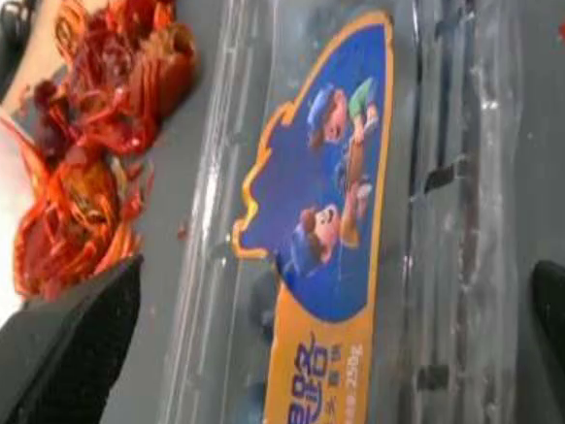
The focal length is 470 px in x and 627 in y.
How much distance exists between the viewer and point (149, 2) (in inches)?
12.80

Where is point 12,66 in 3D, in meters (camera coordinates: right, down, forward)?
(-0.334, -0.135, 0.600)

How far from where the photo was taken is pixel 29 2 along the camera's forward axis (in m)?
0.634

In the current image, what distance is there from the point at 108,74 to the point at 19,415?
0.896ft

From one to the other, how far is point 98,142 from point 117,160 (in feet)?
0.048

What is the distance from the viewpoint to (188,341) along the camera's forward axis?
20.9 centimetres

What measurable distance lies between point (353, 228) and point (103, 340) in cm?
7.4

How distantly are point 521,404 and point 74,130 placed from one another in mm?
295

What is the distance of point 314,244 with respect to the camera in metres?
0.150

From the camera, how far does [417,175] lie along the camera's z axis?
0.478 feet

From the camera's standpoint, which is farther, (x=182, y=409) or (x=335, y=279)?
(x=182, y=409)

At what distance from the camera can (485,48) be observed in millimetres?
157

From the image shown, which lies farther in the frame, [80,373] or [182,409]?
[182,409]

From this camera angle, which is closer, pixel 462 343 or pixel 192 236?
pixel 462 343

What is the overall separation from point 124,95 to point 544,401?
10.28 inches

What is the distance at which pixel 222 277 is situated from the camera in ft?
0.680

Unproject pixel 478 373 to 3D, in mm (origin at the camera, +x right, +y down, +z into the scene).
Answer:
(53, 33, 125)

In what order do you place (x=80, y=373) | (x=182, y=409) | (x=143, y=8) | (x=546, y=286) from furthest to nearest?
(x=143, y=8)
(x=182, y=409)
(x=546, y=286)
(x=80, y=373)

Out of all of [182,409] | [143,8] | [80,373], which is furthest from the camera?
[143,8]

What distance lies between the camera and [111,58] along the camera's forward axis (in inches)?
12.69

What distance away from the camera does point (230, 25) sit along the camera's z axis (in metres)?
0.271

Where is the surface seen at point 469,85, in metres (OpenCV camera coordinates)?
(0.061, -0.031, 0.153)

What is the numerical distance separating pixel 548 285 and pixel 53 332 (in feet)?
0.361
